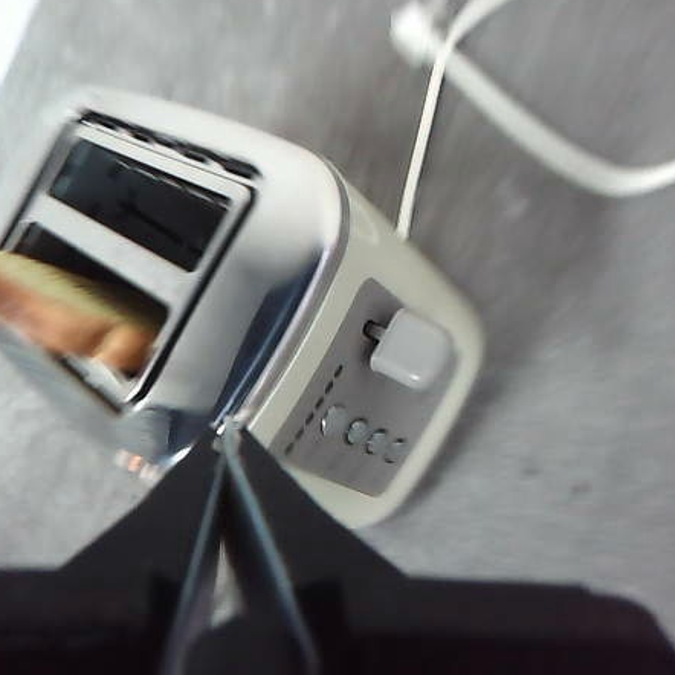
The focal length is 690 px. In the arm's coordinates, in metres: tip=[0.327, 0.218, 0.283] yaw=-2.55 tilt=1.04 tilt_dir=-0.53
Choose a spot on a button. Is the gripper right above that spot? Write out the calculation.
Button: at (411, 355)
Where the gripper would land: (579, 598)
Gap right in the image ≈ -0.010 m
Gap up in the image ≈ 0.071 m
Image right, in the arm's axes = (cos(yaw), sin(yaw)) = (cos(-2.55), sin(-2.55)) = (-0.830, -0.558)
Image up, in the arm's axes = (-sin(yaw), cos(yaw)) = (0.558, -0.830)
Move = gap right × image right + gap up × image up = -0.010 × (-0.830, -0.558) + 0.071 × (0.558, -0.830) = (0.048, -0.053) m
Goal = tip + move = (0.327, 0.218) + (0.048, -0.053) = (0.375, 0.165) m
Distance to move = √(0.048² + (-0.053)²) = 0.072 m
Lined up (within 0.02 m)? 0.072 ≥ 0.02, so no
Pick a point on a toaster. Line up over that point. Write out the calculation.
Toaster: at (312, 332)
Where the gripper would land: (579, 598)
Gap right in the image ≈ -0.037 m
Gap up in the image ≈ 0.077 m
Image right, in the arm's axes = (cos(yaw), sin(yaw)) = (cos(-2.55), sin(-2.55)) = (-0.830, -0.558)
Image up, in the arm's axes = (-sin(yaw), cos(yaw)) = (0.558, -0.830)
Move = gap right × image right + gap up × image up = -0.037 × (-0.830, -0.558) + 0.077 × (0.558, -0.830) = (0.074, -0.043) m
Goal = tip + move = (0.327, 0.218) + (0.074, -0.043) = (0.401, 0.175) m
Distance to move = √(0.074² + (-0.043)²) = 0.086 m
Lined up already (within 0.02 m)? 0.086 ≥ 0.02, so no
